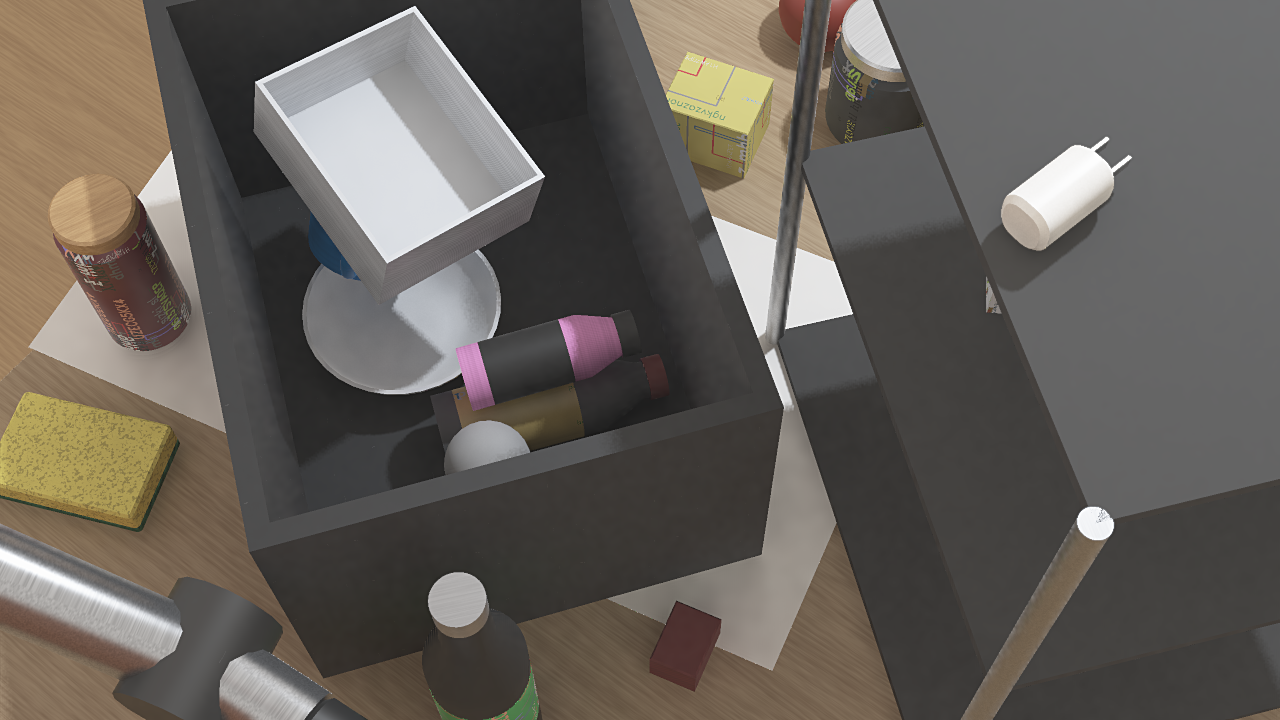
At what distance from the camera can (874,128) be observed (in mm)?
1215

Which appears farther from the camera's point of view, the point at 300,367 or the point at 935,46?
the point at 300,367

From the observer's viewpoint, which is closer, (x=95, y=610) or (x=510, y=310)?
(x=95, y=610)

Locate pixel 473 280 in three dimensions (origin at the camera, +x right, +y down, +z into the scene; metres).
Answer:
(-0.120, -0.057, 1.178)

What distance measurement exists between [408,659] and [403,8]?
1.436 ft

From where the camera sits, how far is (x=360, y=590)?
954 millimetres

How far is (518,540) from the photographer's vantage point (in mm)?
958

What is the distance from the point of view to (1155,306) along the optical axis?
67.7 cm

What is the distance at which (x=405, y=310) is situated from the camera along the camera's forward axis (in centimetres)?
118.4

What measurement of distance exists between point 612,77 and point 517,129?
0.570 feet

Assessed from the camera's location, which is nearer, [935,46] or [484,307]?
[935,46]

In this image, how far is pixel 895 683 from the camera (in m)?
1.048

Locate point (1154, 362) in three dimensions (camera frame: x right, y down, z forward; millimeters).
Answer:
(210, 1, 665)

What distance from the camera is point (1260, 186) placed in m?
0.705

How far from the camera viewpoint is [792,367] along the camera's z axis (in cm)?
115.8

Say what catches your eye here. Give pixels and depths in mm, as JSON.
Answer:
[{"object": "jar", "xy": [119, 261], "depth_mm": 1072}, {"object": "sponge", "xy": [84, 461], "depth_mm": 1108}]

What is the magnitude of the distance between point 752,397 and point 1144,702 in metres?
0.352

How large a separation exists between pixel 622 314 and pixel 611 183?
192 mm
